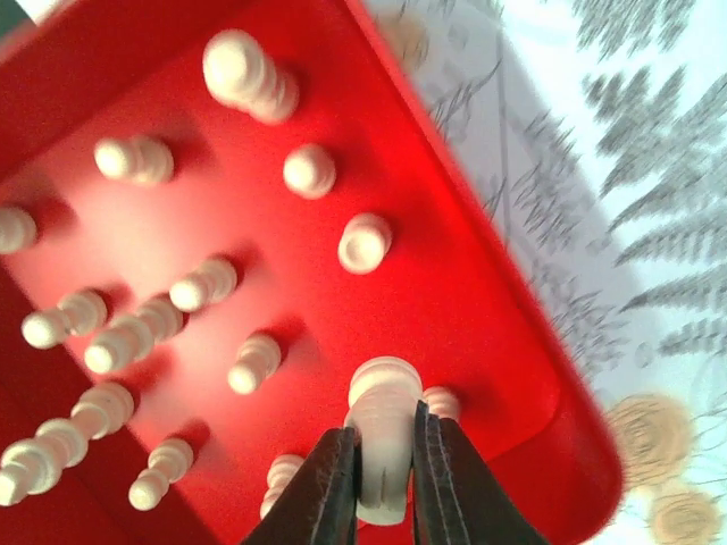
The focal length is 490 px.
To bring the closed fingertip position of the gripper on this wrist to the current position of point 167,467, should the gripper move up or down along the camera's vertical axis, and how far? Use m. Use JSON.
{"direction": "down", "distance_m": 0.037}

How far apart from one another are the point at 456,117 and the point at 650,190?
0.073m

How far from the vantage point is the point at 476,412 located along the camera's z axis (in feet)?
0.599

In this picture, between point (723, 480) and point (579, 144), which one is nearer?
point (579, 144)

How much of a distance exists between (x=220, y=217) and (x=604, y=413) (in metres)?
0.162

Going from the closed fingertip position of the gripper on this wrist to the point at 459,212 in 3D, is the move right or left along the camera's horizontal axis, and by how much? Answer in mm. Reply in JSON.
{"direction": "right", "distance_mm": 28}

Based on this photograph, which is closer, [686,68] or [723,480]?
[686,68]

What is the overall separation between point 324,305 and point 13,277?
115 mm

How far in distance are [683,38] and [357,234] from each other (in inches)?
5.00

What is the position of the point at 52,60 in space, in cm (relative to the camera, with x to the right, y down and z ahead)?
(-8.0, -5.4, 12.8)

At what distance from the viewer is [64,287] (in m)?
0.183

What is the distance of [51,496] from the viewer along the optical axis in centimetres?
18.1

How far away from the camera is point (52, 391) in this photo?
0.626 ft

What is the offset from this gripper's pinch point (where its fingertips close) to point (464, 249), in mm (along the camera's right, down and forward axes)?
(30, -43, 76)

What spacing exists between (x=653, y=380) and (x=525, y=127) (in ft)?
0.351

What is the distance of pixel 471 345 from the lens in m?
0.177

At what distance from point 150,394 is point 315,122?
0.120m

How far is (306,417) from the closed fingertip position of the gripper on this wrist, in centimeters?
9.9

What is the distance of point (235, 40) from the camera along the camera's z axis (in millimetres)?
118

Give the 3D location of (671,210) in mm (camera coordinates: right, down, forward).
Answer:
(109, -22, 167)

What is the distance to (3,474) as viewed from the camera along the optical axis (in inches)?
5.40

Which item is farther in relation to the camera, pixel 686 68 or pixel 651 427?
pixel 651 427

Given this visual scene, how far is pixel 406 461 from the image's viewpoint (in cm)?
8.9

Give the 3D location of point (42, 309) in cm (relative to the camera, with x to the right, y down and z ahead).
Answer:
(-11.9, 1.4, 18.5)

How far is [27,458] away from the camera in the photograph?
143mm
